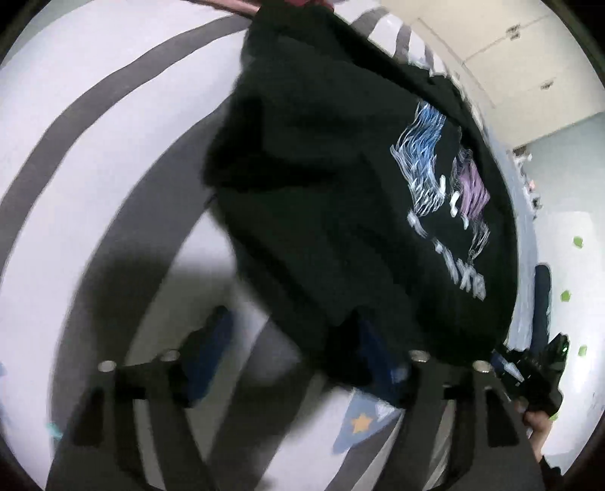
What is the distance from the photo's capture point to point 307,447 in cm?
12.9

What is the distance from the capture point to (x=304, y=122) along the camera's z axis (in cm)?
13.6

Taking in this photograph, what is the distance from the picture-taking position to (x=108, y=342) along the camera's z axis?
0.09 m

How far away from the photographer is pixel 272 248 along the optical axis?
12.4 cm

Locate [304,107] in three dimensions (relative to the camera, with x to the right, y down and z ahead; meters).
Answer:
(0.004, -0.093, 0.135)

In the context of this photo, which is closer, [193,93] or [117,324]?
[117,324]

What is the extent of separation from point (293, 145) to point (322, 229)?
0.172ft

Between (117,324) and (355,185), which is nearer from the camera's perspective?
(117,324)

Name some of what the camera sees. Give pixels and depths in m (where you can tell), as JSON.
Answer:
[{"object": "grey-and-white striped bedsheet", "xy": [95, 151]}, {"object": "black printed T-shirt", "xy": [340, 196], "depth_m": 0.142}]

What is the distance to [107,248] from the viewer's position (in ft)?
0.31

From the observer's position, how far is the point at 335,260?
132 mm

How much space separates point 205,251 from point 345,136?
11.8 centimetres

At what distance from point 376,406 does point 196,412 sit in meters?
0.14

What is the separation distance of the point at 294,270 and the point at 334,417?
4.82 inches

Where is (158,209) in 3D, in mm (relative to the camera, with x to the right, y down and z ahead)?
(-78, -22, 113)

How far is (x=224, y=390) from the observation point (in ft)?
0.37

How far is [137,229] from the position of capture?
10.6 centimetres
